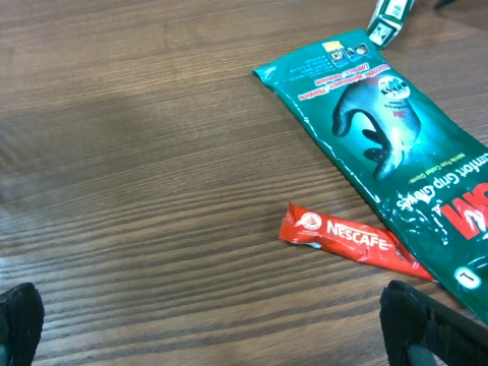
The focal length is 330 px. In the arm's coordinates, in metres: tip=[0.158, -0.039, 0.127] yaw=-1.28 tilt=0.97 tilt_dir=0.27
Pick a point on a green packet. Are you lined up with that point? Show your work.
Green packet: pixel (450, 197)
Where the gripper would land, going straight down: (206, 338)
Offset right in the picture ≈ 0.193 m
Offset up in the picture ≈ 0.102 m
Picture right, in the arm's axes = (cos(yaw), sin(yaw)) = (cos(-1.28), sin(-1.28)) = (0.287, -0.958)
Picture up, in the arm's axes = (-sin(yaw), cos(yaw)) = (0.958, 0.287)
Move = offset right × picture right + offset up × picture up = 0.193 × (0.287, -0.958) + 0.102 × (0.958, 0.287) = (0.153, -0.156) m
New position = tip + move = (0.158, -0.039) + (0.153, -0.156) = (0.311, -0.195) m
Length of the move = √(0.153² + (-0.156)²) = 0.219 m
Lined up (within 0.02 m)? 0.219 ≥ 0.02, so no
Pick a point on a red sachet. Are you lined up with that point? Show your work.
Red sachet: pixel (367, 244)
Where the gripper would land, going straight down: (206, 338)
Offset right in the picture ≈ 0.118 m
Offset up in the picture ≈ 0.064 m
Picture right, in the arm's axes = (cos(yaw), sin(yaw)) = (cos(-1.28), sin(-1.28)) = (0.287, -0.958)
Picture up, in the arm's axes = (-sin(yaw), cos(yaw)) = (0.958, 0.287)
Move = offset right × picture right + offset up × picture up = 0.118 × (0.287, -0.958) + 0.064 × (0.958, 0.287) = (0.095, -0.095) m
New position = tip + move = (0.158, -0.039) + (0.095, -0.095) = (0.253, -0.134) m
Length of the move = √(0.095² + (-0.095)²) = 0.134 m
Lined up (within 0.02 m)? 0.134 ≥ 0.02, so no
